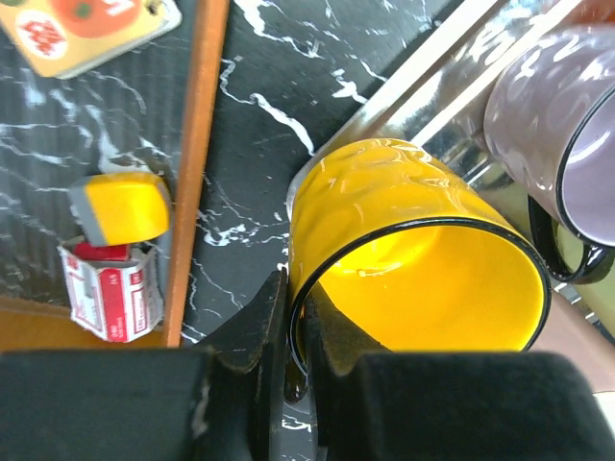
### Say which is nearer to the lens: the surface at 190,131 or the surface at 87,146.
The surface at 190,131.

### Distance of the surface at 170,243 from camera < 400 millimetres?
Yes.

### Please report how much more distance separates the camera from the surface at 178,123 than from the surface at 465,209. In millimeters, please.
115 millimetres.

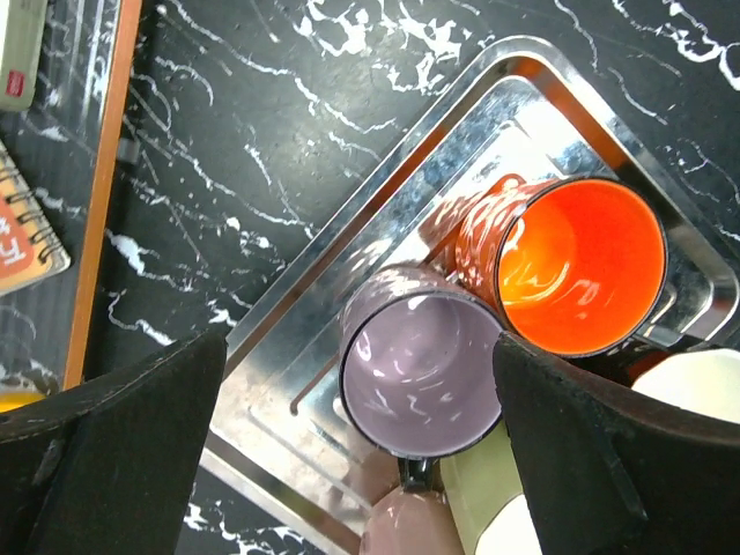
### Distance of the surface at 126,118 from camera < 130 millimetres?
No.

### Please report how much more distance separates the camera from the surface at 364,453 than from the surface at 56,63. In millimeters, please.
66 millimetres.

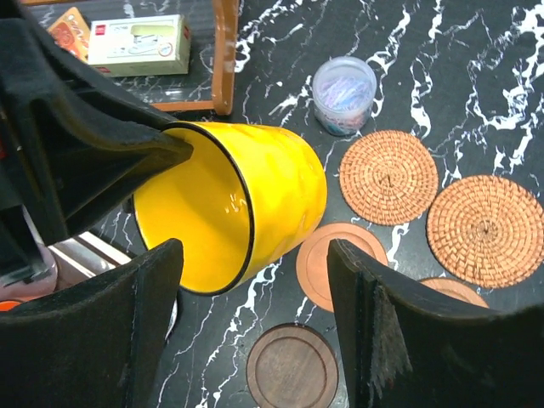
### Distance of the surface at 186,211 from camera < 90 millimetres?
No.

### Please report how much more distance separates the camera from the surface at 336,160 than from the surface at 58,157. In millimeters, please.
232 millimetres.

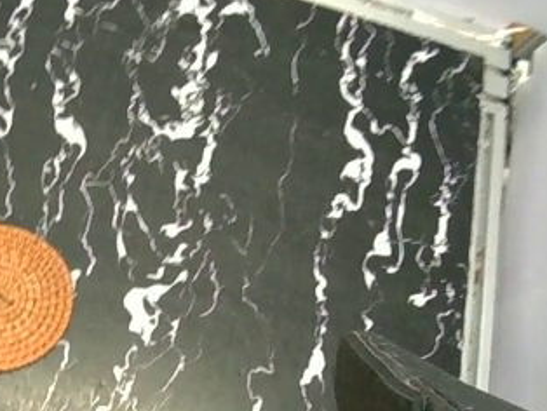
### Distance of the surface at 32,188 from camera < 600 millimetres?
Yes.

